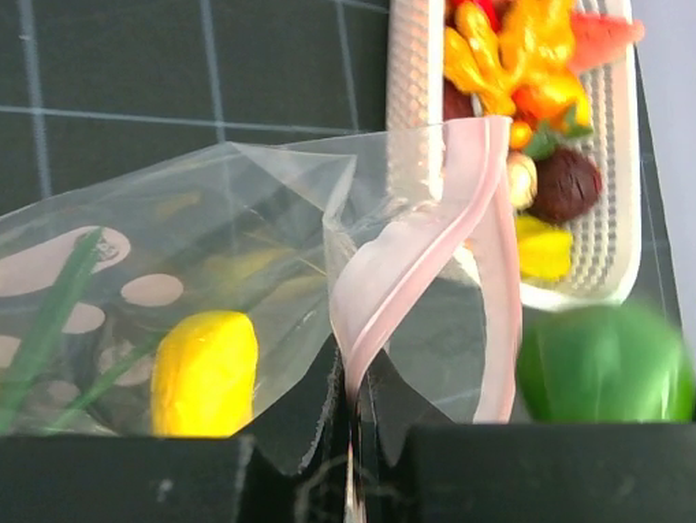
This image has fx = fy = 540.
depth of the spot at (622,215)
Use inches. 18.2 in.
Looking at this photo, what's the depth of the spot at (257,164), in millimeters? 370 mm.
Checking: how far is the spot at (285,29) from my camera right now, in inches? 15.6 in.
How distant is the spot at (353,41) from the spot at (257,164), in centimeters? 13.8 cm.
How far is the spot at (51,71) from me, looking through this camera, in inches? 12.1 in.
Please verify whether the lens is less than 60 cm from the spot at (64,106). Yep.
